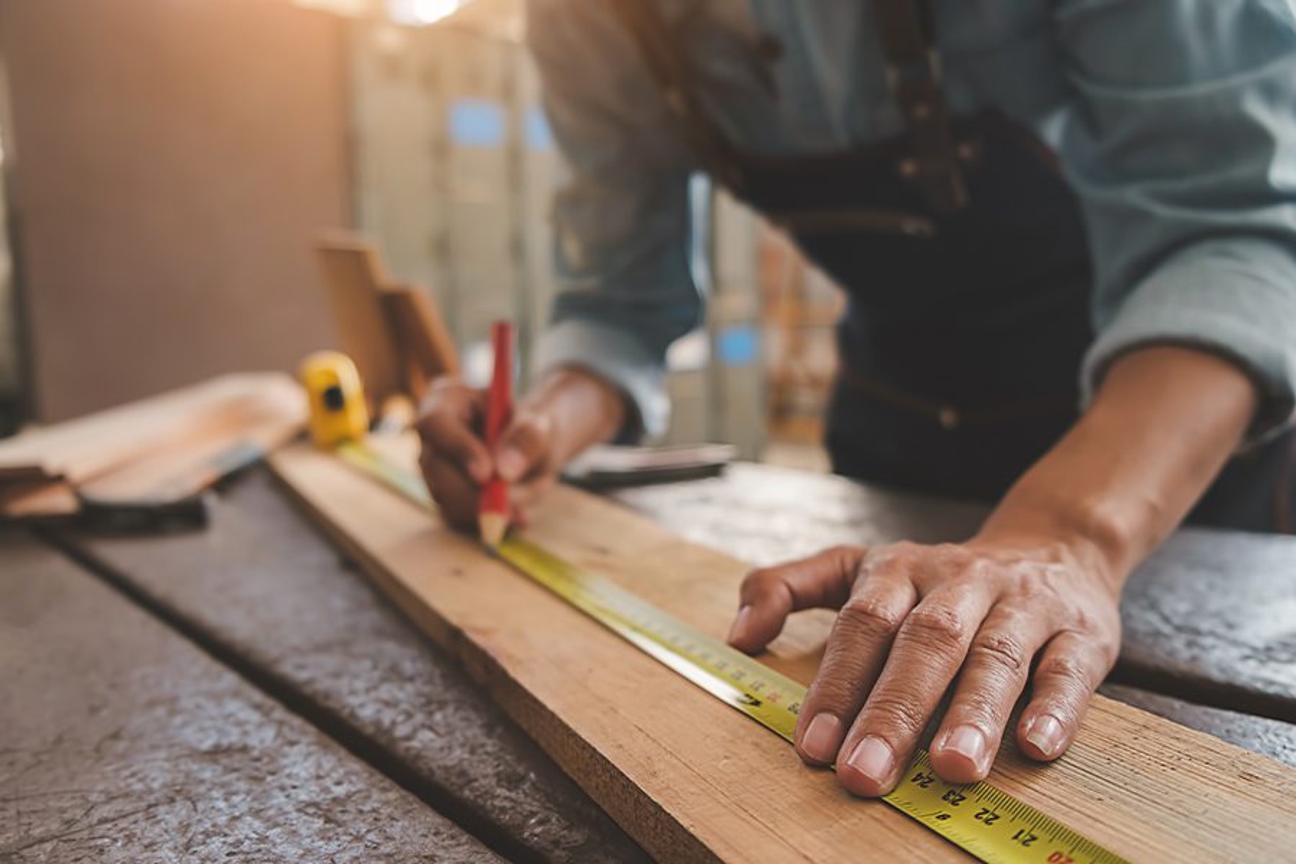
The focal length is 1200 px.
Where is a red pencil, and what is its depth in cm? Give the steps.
Location: (494, 428)
Opposite edges: (491, 546), (503, 321)
Size in pixels = sqrt((503 - 491)^2 + (546 - 321)^2) = 225 px
True size: about 13.5 cm
Depth = focal length * true size / size in pixels = 1200 * 13.5 / 225 = 72.0 cm
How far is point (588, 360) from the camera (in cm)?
90.4
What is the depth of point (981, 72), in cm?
72.6
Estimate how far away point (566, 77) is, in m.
0.917
